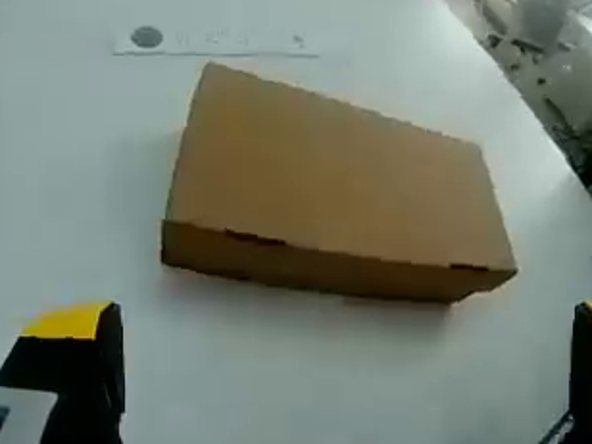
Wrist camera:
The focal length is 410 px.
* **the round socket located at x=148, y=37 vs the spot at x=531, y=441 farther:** The round socket located at x=148, y=37.
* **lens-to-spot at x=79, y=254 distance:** 0.41 metres.
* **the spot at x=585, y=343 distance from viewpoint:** 0.09 metres.
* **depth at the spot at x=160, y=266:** 0.44 metres.
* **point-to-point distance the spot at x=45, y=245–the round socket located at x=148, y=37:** 0.39 metres.
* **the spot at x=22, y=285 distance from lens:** 0.35 metres.
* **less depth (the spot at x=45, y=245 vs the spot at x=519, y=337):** The spot at x=45, y=245.
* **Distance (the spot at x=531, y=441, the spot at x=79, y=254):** 0.55 metres.
